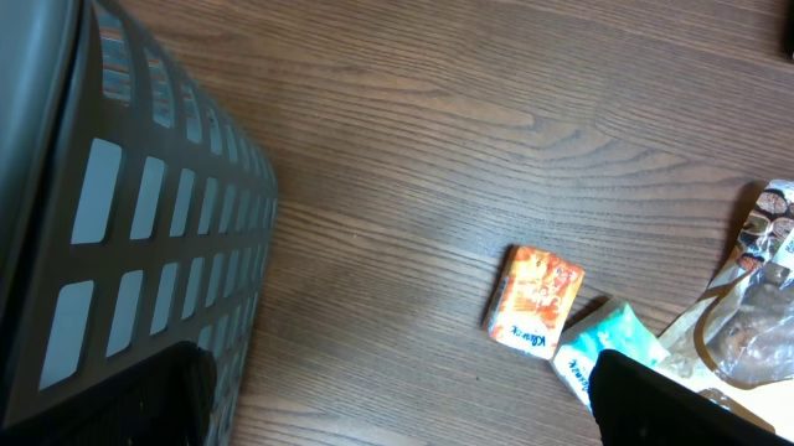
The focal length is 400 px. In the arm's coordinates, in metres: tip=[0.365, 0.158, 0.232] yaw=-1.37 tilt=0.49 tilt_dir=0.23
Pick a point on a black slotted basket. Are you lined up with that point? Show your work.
Black slotted basket: at (139, 208)
Going straight down, the gripper lands at: (401, 275)
Error right in the picture ≈ -0.079 m
Error up in the picture ≈ 0.039 m
Picture right, in the arm's axes = (cos(yaw), sin(yaw)) = (cos(-1.37), sin(-1.37)) = (0.199, -0.980)
Picture up, in the arm's axes = (-sin(yaw), cos(yaw)) = (0.980, 0.199)
Move = error right × picture right + error up × picture up = -0.079 × (0.199, -0.980) + 0.039 × (0.980, 0.199) = (0.022, 0.085) m
Goal = tip + move = (0.365, 0.158) + (0.022, 0.085) = (0.387, 0.243) m
Distance to move = √(0.022² + 0.085²) = 0.088 m
Lined up (within 0.02 m)? 0.088 ≥ 0.02, so no
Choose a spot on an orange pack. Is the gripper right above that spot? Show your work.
Orange pack: at (541, 279)
Going straight down, the gripper lands at: (401, 275)
Error right in the picture ≈ 0.106 m
Error up in the picture ≈ 0.001 m
Picture right, in the arm's axes = (cos(yaw), sin(yaw)) = (cos(-1.37), sin(-1.37)) = (0.199, -0.980)
Picture up, in the arm's axes = (-sin(yaw), cos(yaw)) = (0.980, 0.199)
Move = error right × picture right + error up × picture up = 0.106 × (0.199, -0.980) + 0.001 × (0.980, 0.199) = (0.022, -0.104) m
Goal = tip + move = (0.365, 0.158) + (0.022, -0.104) = (0.387, 0.054) m
Distance to move = √(0.022² + (-0.104)²) = 0.106 m
Lined up (within 0.02 m)? 0.106 ≥ 0.02, so no
